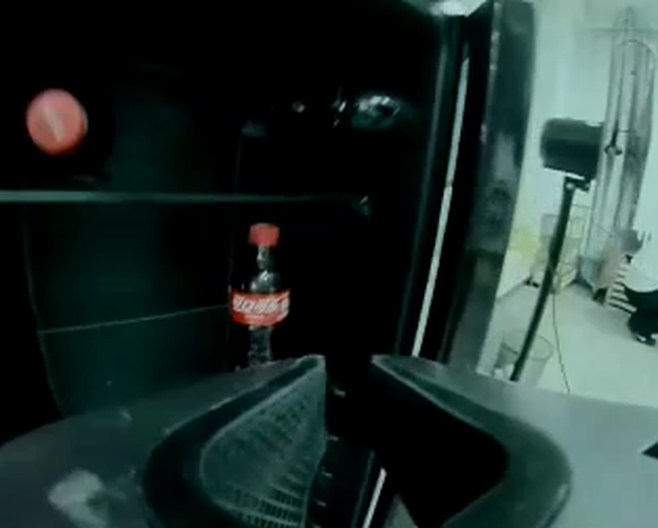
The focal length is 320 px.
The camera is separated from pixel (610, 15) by 1.82 meters.
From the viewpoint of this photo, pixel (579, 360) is 1.57 meters away.
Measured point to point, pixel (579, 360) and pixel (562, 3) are 2.72 meters apart.
